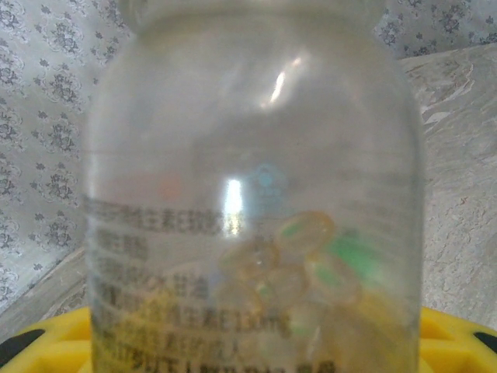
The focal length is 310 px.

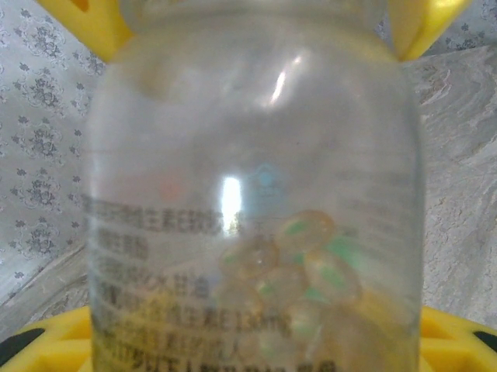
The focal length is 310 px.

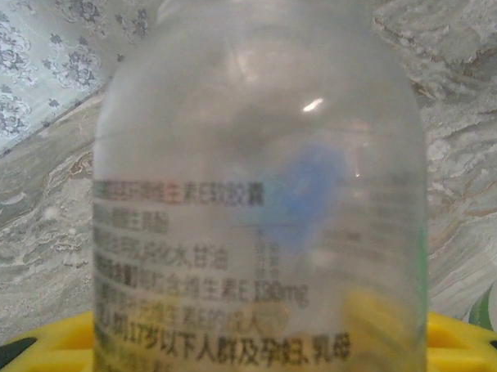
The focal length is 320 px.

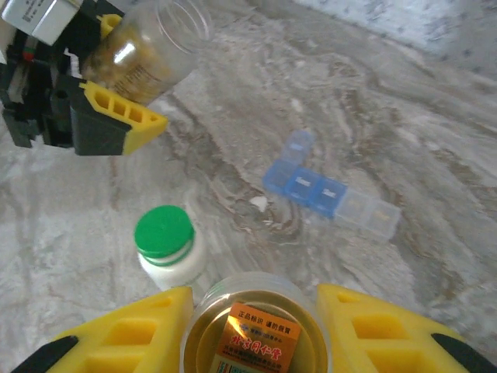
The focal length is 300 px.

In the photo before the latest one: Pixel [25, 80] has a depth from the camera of 42.6 centimeters.
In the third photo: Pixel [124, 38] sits 47.5 centimeters from the camera.
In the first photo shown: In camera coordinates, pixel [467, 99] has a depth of 42.0 centimeters.
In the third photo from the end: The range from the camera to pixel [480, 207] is 28.6 centimeters.
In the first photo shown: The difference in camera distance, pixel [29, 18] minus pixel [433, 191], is 16.7 centimeters.
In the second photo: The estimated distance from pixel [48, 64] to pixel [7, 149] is 16.3 centimeters.
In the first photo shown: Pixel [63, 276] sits 49.6 centimeters from the camera.
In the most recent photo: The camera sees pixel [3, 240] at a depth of 32.8 centimeters.
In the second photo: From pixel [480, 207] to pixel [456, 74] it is 30.4 centimeters.
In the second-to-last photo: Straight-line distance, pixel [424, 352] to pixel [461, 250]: 18.8 centimeters.
